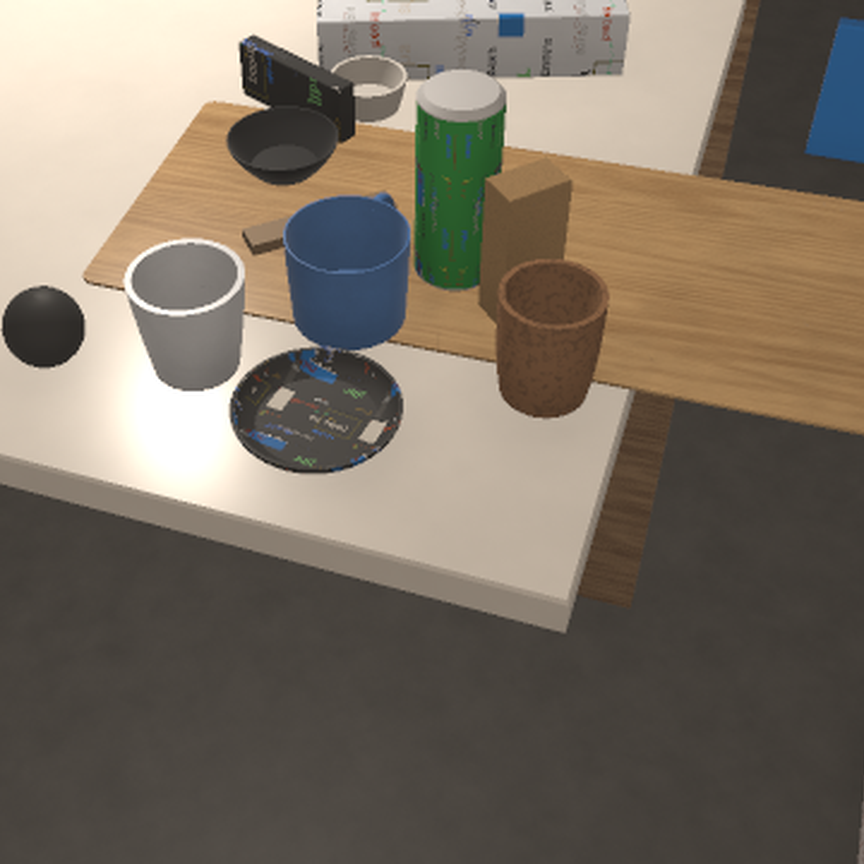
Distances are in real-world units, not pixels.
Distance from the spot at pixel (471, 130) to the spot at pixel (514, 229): 2.4 inches
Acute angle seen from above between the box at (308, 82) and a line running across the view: 41 deg
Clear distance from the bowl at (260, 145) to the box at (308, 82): 0.3 inches
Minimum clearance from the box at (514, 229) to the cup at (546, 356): 1.0 inches
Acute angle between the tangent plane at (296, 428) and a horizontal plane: 0 deg
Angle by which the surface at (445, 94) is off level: 1 deg
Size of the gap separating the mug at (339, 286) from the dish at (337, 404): 0.4 inches
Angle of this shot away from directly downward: 44 deg
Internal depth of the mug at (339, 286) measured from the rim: 2.2 inches
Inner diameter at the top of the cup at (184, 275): 2.4 inches
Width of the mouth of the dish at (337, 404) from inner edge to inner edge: 3.8 inches
